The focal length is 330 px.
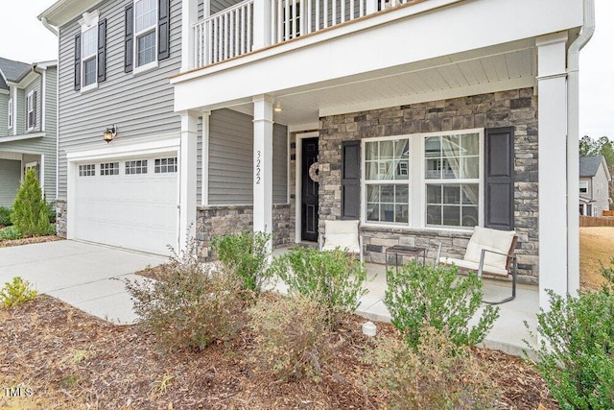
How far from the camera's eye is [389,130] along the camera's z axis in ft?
18.7

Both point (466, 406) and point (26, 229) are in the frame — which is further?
point (26, 229)

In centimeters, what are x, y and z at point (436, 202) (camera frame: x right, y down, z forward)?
(213, -5, 543)

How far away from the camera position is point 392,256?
578 centimetres

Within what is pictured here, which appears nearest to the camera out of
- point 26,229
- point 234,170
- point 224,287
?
point 224,287

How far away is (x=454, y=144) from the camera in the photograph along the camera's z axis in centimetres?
526

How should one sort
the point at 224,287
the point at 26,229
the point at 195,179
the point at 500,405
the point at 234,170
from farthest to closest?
1. the point at 26,229
2. the point at 234,170
3. the point at 195,179
4. the point at 224,287
5. the point at 500,405

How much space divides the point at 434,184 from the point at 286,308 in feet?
12.7

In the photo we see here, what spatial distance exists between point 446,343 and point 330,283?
123 centimetres

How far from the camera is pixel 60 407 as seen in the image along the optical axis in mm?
2217

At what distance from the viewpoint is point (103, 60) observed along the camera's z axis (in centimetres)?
800

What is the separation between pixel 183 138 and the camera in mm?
5621

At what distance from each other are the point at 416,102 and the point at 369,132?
92cm

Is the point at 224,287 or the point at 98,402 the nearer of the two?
the point at 98,402

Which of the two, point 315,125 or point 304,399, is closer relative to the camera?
point 304,399

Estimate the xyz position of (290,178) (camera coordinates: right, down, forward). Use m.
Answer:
(-0.39, -0.63, 7.78)

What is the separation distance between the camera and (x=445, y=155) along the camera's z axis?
5.34 m

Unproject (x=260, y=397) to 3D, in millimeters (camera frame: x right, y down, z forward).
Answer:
(-315, 1298, 2244)

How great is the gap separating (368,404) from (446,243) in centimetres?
371

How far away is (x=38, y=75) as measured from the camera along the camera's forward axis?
40.1 ft

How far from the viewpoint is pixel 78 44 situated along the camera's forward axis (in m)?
8.68

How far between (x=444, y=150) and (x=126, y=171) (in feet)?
22.9

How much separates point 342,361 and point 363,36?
11.2 feet
